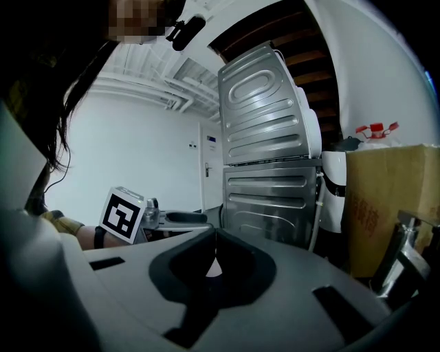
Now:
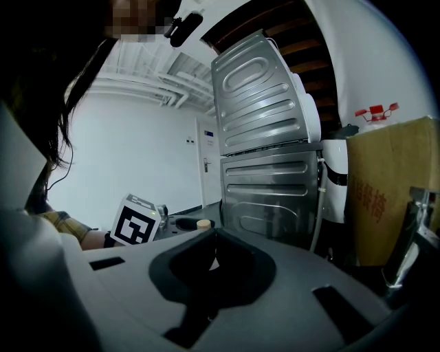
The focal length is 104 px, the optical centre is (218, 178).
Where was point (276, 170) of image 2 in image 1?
[276, 183]
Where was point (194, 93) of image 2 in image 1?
[198, 99]
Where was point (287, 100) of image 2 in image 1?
[291, 116]
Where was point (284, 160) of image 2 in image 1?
[285, 174]
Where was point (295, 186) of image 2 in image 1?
[294, 199]
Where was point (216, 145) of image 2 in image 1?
[219, 152]
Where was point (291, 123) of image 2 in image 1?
[294, 139]
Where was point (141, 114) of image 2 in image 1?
[145, 116]
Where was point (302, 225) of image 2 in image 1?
[300, 234]
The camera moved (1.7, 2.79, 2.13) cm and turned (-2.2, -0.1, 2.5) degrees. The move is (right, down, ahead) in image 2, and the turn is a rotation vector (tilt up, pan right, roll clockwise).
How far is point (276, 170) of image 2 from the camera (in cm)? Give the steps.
Same point in image 1: (276, 183)
Lens distortion: too large to triangulate
Depth: about 40.9 cm
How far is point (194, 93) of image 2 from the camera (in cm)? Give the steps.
Same point in image 1: (198, 99)
Lens distortion: too large to triangulate
Depth: about 164.9 cm
